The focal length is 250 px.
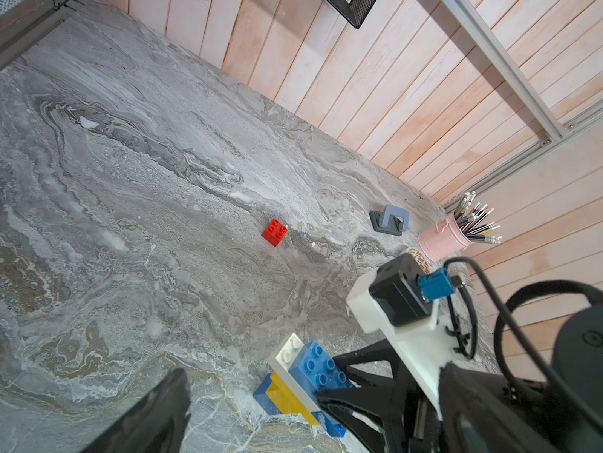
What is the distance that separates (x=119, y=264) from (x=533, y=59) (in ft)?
3.07

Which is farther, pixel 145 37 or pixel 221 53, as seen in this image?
pixel 221 53

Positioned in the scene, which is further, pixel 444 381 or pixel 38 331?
pixel 38 331

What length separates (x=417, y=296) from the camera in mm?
144

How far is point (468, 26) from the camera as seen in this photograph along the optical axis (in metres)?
0.51

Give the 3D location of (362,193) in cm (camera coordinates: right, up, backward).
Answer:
(16.4, 8.2, -67.3)

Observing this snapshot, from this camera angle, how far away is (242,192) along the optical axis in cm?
46.2

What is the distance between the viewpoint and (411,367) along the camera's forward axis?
0.467 feet

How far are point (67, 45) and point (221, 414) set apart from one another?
0.56 metres

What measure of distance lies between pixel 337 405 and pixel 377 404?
0.128 feet

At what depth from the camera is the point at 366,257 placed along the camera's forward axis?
1.811ft

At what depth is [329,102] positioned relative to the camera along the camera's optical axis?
0.67 metres

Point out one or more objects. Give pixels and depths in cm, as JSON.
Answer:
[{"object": "part-built spoon", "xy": [314, 366], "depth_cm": 22.2}]

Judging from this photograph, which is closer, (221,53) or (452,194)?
(221,53)

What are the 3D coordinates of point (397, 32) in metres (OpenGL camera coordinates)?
(0.214, 0.404, -0.563)

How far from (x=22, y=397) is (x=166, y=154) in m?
0.31

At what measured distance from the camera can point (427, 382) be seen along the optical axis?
0.14 metres

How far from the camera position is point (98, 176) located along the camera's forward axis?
35.0 centimetres
